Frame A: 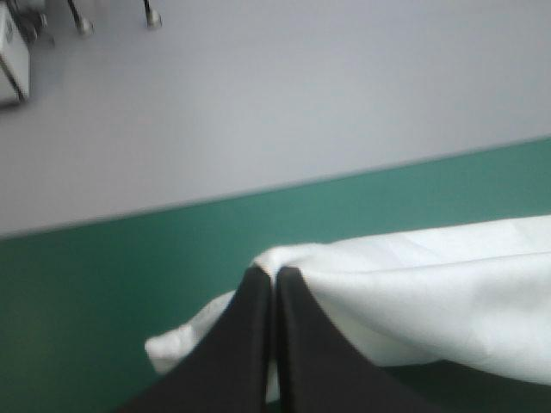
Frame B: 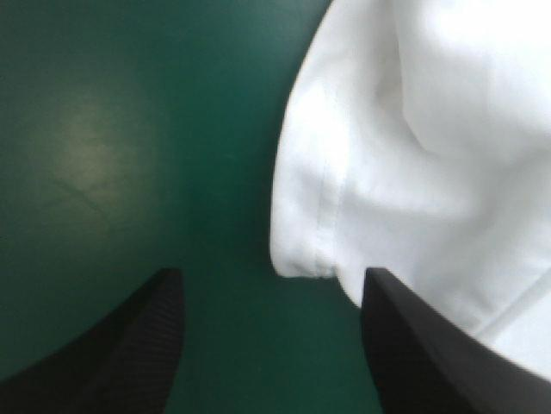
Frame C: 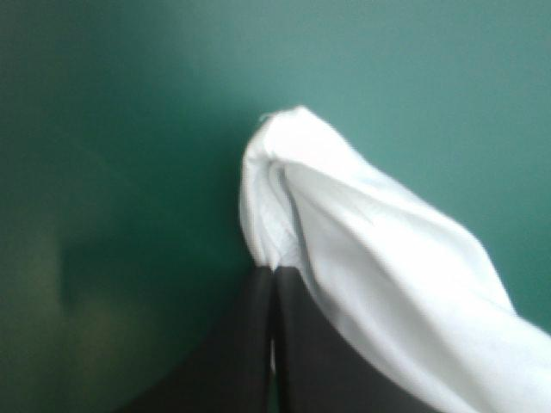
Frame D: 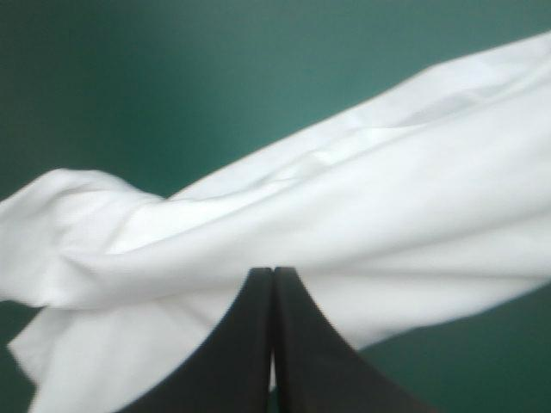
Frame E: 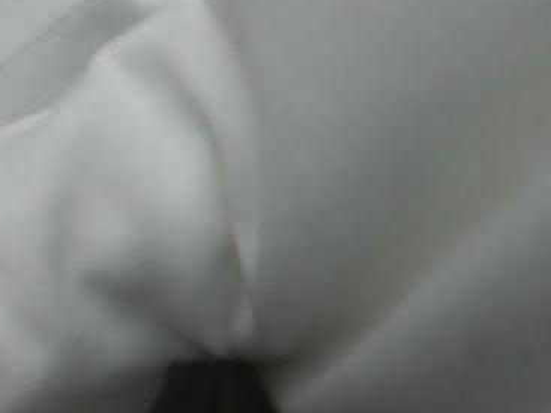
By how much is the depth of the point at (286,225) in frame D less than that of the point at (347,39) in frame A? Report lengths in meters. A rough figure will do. 1.9
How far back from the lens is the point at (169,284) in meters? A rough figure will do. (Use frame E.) 0.1
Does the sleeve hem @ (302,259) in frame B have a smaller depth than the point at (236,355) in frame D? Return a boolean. false
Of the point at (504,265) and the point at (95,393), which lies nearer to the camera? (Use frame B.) point at (95,393)
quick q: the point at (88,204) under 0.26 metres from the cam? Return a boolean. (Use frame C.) true
